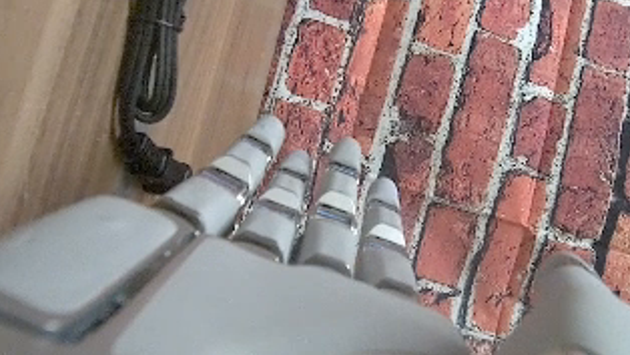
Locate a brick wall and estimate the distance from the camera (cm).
(614,31), 51.3 cm

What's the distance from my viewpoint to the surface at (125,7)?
Roughly 20.6 cm.

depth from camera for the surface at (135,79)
Maybe 21.6 cm.

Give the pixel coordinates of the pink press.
This photo doesn't show any pink press.

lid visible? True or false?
false

